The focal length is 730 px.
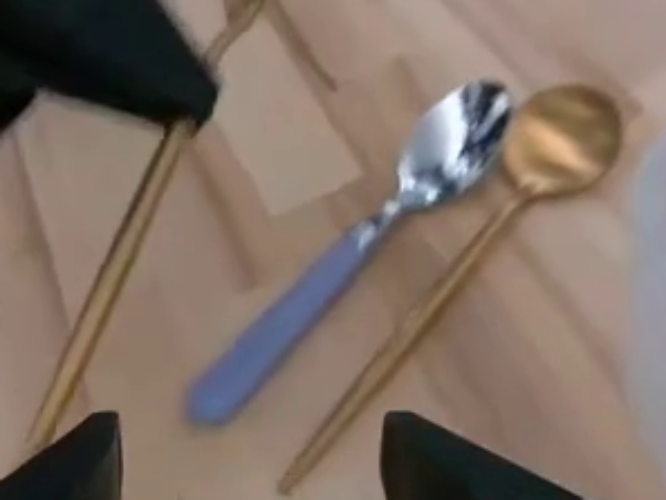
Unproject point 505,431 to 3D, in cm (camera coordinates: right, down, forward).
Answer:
(5.1, 5.6, 23.0)

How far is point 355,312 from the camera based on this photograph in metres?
0.262

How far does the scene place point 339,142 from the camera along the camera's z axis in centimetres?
31.0

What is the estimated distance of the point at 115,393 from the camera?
10.16 inches

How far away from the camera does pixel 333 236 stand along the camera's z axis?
28.3cm

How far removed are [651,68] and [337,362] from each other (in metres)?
0.164

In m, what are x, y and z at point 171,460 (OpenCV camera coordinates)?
(-0.055, 0.072, 0.240)

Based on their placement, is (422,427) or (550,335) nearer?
(422,427)

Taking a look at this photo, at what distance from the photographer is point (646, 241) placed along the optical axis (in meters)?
0.261

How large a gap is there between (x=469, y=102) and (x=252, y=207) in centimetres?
9.0

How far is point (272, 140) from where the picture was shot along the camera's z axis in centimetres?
31.8

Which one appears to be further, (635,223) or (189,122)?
(635,223)

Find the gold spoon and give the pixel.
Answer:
(153, 198)

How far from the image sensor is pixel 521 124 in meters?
0.281

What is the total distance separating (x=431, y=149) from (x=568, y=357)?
0.292 feet

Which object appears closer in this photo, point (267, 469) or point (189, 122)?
point (189, 122)

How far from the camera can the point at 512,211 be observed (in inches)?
10.78

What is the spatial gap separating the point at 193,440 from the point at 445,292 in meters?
0.100
